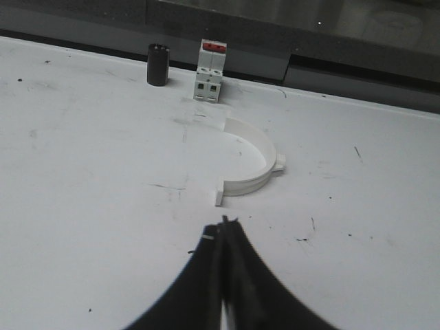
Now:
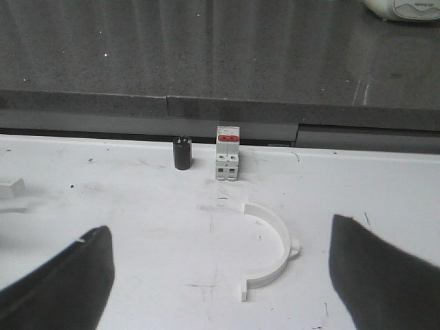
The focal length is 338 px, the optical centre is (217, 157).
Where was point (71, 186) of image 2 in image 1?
[19, 80]
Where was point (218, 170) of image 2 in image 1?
[197, 86]
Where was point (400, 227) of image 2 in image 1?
[392, 163]
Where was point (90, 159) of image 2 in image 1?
[46, 61]
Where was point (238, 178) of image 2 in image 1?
[219, 101]
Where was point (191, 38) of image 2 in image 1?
out of view
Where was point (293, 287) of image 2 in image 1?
[276, 200]
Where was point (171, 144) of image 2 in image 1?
[146, 60]
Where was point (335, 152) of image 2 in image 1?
[324, 95]
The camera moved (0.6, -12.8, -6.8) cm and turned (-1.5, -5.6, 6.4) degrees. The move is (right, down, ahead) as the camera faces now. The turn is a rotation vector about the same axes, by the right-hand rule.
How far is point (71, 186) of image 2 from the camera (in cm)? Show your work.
Same point in image 1: (19, 80)
Lens distortion: small
With the camera's turn undone = (19, 80) rotated by (1.5, 5.6, -6.4) degrees = (53, 95)
Shift in y = 95 − 186 = -91 px
Pixels from centre = 95 − 157 = -62 px
Depth = (focal length × move down − pixels from centre × move ahead) / shift = (338 × (-12.8) − (-62) × (-6.8)) / (-91) = (-4326.4 − 421.6) / (-91) = -4748 / (-91) = 52.2 cm
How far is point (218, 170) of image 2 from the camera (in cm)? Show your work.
Same point in image 1: (197, 86)
Lens distortion: small
With the camera's turn undone = (197, 86) rotated by (1.5, 5.6, -6.4) degrees = (222, 78)
Shift in y = 78 − 170 = -92 px
Pixels from centre = 78 − 157 = -79 px
Depth = (focal length × move down − pixels from centre × move ahead) / shift = (338 × (-12.8) − (-79) × (-6.8)) / (-92) = (-4326.4 − 537.2) / (-92) = -4863.6 / (-92) = 52.9 cm
